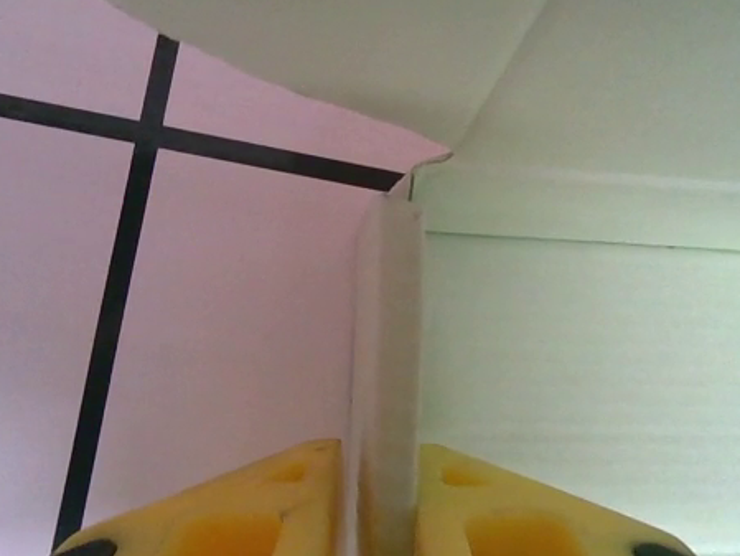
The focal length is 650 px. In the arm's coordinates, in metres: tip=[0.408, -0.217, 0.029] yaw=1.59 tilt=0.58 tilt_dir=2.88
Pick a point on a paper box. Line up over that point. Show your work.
Paper box: at (391, 383)
Going straight down, the gripper lands at: (374, 473)
Gap right in the image ≈ -0.002 m
Gap up in the image ≈ 0.015 m
Image right, in the arm's axes = (cos(yaw), sin(yaw)) = (cos(1.59), sin(1.59)) = (-0.019, 1.000)
Image up, in the arm's axes = (-sin(yaw), cos(yaw)) = (-1.000, -0.019)
Move = gap right · image right + gap up · image up = -0.002 · (-0.019, 1.000) + 0.015 · (-1.000, -0.019) = (-0.015, -0.002) m
Target = tip + move = (0.408, -0.217) + (-0.015, -0.002) = (0.393, -0.219) m
Distance to move = √((-0.015)² + (-0.002)²) = 0.015 m
Lined up already (within 0.02 m)? 0.015 < 0.02, so yes
